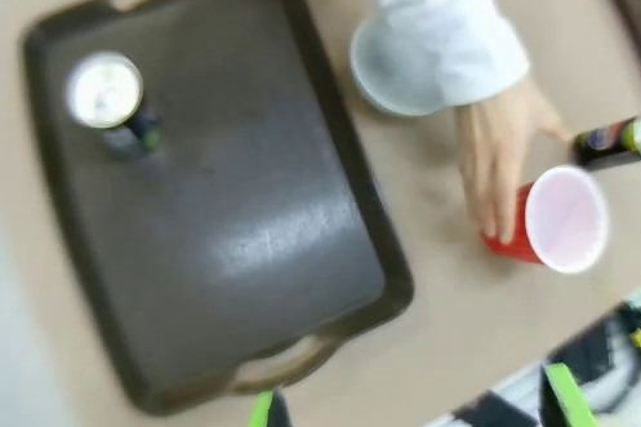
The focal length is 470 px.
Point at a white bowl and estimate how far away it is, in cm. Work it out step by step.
Pixel: (394, 72)
Opposite edges: (352, 40), (437, 110)
Apparent span = √((437 - 352)² + (110 - 40)²) = 110 px
Real span ≈ 11.4 cm
Distance from the camera = focal length × real span / apparent span = 470 × 11.4 / 110 = 48.7 cm
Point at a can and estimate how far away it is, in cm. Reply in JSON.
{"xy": [106, 102], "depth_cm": 27.4}
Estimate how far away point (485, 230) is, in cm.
41.4
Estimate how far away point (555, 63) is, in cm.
56.3
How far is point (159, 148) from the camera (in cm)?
39.6
